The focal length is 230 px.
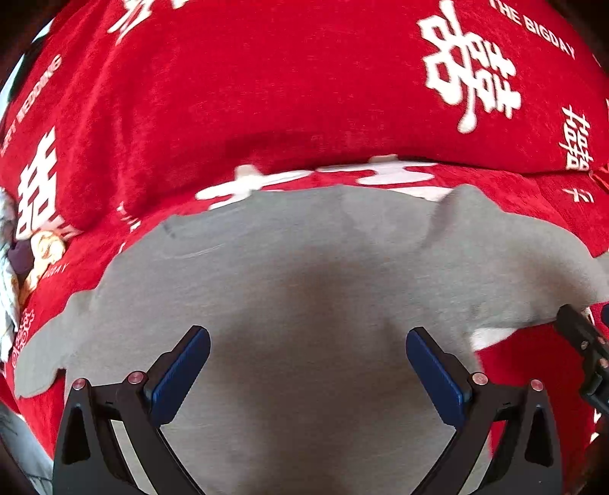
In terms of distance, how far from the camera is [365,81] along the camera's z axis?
0.19 metres

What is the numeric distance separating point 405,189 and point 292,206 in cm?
13.1

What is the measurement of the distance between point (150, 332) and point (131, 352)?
2.9 centimetres

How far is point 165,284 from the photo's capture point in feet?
0.67

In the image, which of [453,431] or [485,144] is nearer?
[453,431]

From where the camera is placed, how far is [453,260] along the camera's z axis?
15.3 cm

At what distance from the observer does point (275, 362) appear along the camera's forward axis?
140mm

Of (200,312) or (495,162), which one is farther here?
(495,162)

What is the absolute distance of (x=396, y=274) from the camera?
160mm

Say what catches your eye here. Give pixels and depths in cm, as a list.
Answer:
- red cover [266, 95]: 20.4 cm
- gray garment [304, 274]: 18.0 cm

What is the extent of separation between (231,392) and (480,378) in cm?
13.9

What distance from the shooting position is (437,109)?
204mm

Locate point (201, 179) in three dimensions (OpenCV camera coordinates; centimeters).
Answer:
(-14.9, -11.4, 29.6)

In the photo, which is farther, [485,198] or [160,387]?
[485,198]

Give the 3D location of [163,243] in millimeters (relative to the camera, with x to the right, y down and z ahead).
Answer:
(-176, -21, 251)

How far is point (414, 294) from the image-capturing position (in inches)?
5.76

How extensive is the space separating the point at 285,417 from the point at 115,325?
20.1 cm

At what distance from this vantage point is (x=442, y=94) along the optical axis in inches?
7.50
